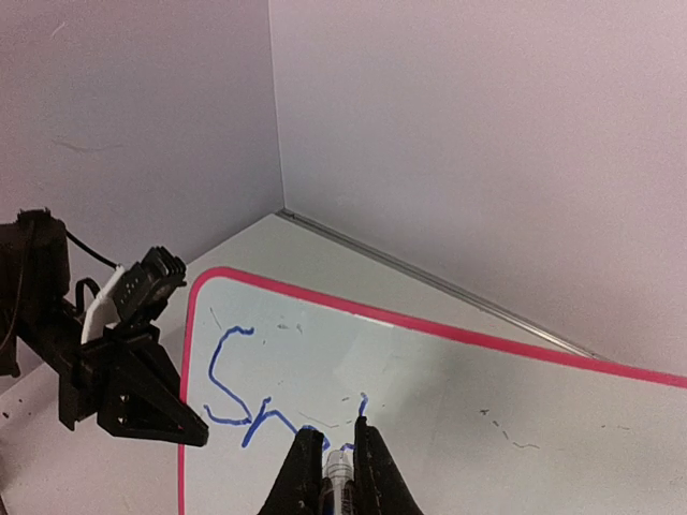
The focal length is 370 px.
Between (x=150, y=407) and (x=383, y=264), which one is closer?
(x=150, y=407)

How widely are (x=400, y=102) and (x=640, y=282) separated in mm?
436

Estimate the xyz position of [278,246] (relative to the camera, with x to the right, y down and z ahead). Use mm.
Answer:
(-109, -25, 697)

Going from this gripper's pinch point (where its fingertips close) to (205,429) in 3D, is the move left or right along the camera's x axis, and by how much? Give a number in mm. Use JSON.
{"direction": "left", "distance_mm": 91}

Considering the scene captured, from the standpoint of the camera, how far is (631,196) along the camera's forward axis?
0.352 metres

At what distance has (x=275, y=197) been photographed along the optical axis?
79.7 centimetres

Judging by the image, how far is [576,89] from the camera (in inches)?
13.39

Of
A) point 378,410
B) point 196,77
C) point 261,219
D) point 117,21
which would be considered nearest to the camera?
point 378,410

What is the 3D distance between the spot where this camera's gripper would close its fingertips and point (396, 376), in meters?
0.096

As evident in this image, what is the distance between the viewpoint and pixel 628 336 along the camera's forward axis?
0.430 m

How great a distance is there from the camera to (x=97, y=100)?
420 millimetres

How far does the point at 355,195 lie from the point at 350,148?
91mm

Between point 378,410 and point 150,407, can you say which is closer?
point 378,410

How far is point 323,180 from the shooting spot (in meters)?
0.710

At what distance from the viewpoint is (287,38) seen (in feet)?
1.907

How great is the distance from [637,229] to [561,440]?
1.186ft

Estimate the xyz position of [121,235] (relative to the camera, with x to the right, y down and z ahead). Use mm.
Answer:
(-353, -40, 541)

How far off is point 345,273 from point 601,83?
487 millimetres

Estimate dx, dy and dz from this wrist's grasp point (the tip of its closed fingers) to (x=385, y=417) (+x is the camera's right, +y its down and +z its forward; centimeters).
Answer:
(2.5, 3.5, 9.3)

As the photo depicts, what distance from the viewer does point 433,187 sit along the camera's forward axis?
55.7cm

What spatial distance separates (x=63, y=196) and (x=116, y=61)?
0.693 feet

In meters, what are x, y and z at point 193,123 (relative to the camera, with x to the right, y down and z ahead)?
(-0.241, -0.230, 0.569)

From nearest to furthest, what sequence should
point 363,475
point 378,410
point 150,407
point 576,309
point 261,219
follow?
point 363,475 < point 378,410 < point 150,407 < point 576,309 < point 261,219

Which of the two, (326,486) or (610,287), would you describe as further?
(610,287)

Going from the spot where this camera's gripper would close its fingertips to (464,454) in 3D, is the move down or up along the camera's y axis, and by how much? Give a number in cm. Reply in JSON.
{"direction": "down", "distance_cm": 5.5}

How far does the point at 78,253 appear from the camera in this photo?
485 mm

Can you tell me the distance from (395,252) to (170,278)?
1.657ft
